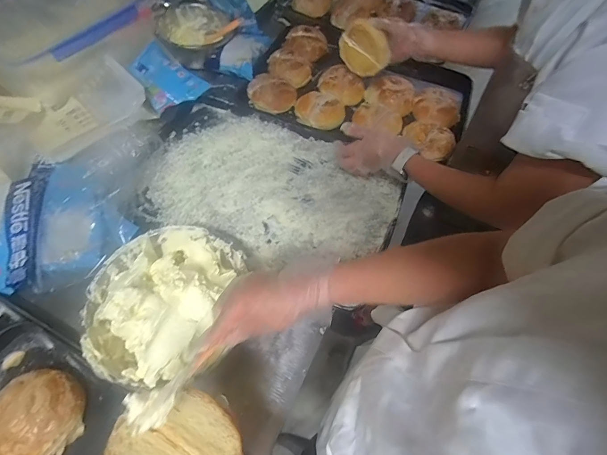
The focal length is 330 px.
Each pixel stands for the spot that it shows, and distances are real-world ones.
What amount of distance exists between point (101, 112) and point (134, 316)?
0.611 metres

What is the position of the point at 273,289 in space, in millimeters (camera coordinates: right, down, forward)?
(-32, 67, 359)

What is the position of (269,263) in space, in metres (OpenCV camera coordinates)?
(-0.069, 0.073, 0.676)

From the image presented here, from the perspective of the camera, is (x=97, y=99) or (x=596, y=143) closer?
(x=596, y=143)

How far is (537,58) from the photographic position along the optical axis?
0.500 meters

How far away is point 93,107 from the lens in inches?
32.78

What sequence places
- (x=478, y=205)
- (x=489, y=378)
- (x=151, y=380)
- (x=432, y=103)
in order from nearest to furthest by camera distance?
1. (x=489, y=378)
2. (x=151, y=380)
3. (x=478, y=205)
4. (x=432, y=103)

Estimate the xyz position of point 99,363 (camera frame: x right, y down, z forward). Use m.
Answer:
(-0.305, 0.203, 0.497)

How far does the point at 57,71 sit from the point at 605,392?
3.369 feet

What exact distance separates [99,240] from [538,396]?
70.1 centimetres

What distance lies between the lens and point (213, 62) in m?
0.927

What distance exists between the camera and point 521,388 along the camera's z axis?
0.213m

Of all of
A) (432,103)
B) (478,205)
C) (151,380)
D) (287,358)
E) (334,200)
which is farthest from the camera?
(432,103)

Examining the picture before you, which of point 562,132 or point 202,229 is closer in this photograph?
point 562,132

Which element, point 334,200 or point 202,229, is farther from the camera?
point 334,200

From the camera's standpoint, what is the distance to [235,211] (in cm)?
73.3

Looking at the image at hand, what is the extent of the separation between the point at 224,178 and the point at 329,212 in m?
0.261

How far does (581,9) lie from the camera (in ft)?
1.394

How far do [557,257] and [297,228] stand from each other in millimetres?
507

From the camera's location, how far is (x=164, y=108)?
2.619 ft

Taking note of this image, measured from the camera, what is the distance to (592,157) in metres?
0.368

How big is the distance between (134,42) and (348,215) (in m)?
0.730

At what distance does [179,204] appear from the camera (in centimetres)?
73.2
